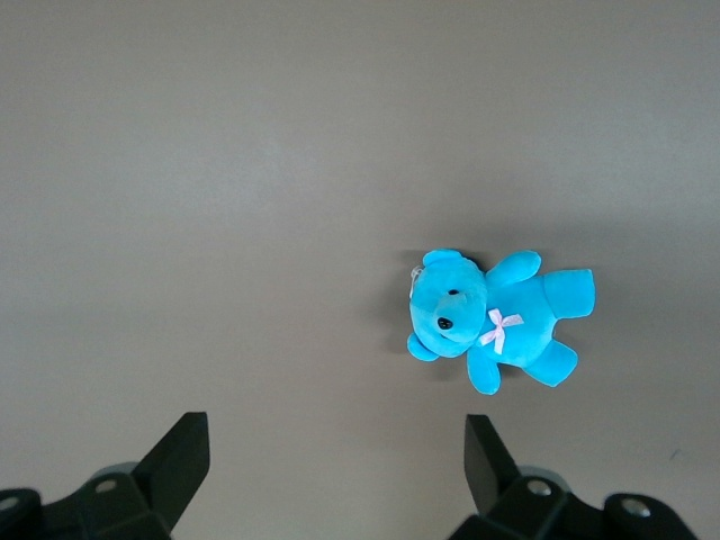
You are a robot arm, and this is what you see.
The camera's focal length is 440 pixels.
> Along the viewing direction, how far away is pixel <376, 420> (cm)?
approx. 58.8 centimetres
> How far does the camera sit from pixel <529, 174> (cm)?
approx. 51.3 centimetres
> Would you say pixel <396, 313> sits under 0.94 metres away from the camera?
yep
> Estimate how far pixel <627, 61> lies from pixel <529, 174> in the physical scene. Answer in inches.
approx. 6.2 inches
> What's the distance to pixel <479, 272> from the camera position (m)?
approx. 0.499 metres
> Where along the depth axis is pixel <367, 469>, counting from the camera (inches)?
approx. 23.8 inches
